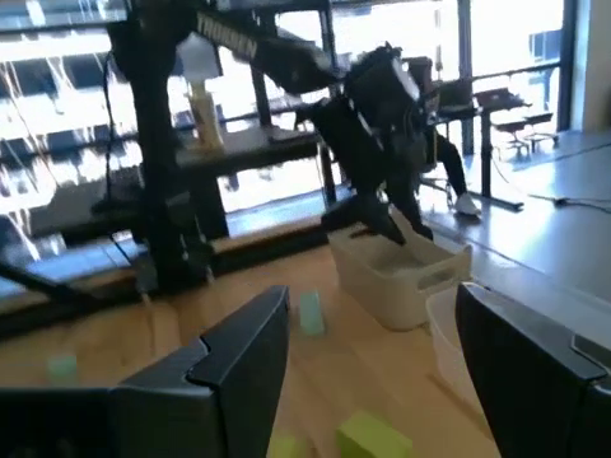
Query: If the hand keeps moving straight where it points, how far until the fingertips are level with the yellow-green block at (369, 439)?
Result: About 16cm.
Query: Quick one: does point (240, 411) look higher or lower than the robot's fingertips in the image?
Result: Lower.
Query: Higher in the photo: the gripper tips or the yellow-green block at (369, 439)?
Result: The gripper tips.
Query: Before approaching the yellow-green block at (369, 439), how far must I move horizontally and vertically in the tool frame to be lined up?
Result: 2cm to the right, then 22cm down.
